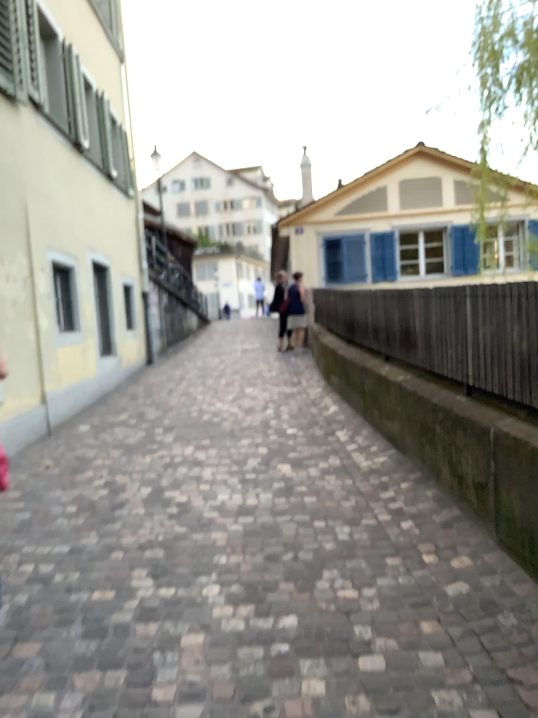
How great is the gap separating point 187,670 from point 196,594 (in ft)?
1.73

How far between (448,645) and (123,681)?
1.21m

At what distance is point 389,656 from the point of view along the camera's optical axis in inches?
89.2

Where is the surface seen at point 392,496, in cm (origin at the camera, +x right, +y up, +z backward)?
(79, -92, -383)

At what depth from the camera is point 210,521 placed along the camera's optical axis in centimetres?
353

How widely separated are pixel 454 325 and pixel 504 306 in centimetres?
69

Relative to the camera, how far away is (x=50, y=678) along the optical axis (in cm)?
219

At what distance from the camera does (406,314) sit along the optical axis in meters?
4.73

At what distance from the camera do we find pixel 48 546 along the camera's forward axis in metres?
3.25

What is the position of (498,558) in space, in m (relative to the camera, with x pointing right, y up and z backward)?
(1.11, -0.99, -2.91)

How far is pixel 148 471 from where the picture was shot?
4.49 meters

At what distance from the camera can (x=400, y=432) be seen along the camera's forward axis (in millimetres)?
4758

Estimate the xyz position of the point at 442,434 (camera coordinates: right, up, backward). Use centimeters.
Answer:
(109, -52, -379)

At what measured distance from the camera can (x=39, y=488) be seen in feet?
13.6

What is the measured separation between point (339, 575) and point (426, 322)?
2.02 meters

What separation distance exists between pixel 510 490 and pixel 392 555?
660mm

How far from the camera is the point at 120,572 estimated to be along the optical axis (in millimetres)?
2965

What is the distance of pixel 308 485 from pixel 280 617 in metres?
1.61
